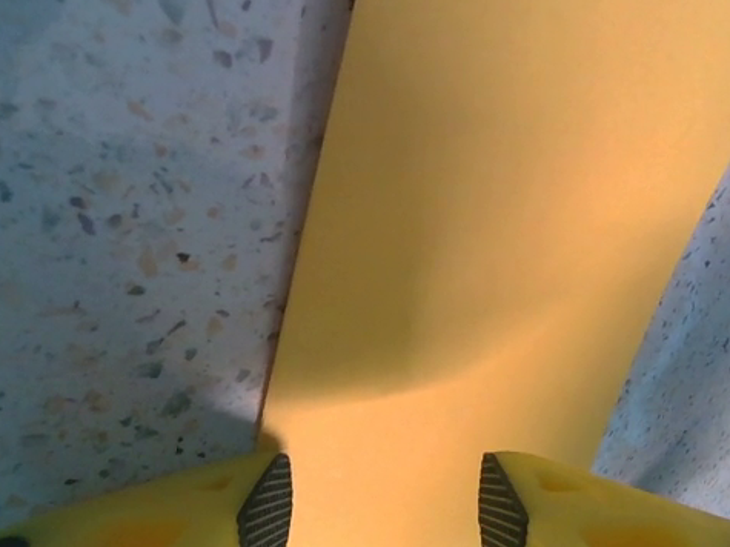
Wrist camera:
- How far is the spot at [348, 135] away from the paper at [526, 182]? Use a full sentence.
- The straight-line distance between the spot at [348, 135] and the paper at [526, 182] is 3.7 cm.
- Of the paper at [526, 182] and the spot at [162, 220], which has the smaller depth? Use a full sentence.
- In this photo, of the paper at [526, 182] and the spot at [162, 220], the one closer to the camera is the spot at [162, 220].
- Is the spot at [718, 177] more in the foreground than the spot at [348, 135]?
- no
